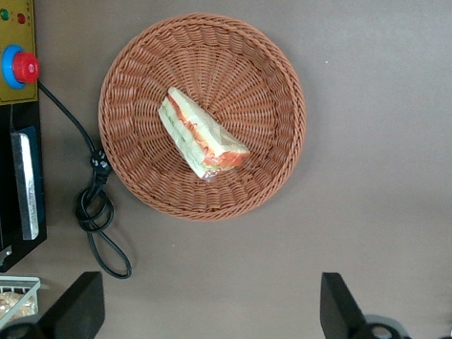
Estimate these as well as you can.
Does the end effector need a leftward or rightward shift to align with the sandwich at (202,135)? Left.
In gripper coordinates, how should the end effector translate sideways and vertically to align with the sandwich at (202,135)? Left: 3.8 cm; up: 3.1 cm.
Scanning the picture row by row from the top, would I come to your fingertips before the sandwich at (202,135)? No.
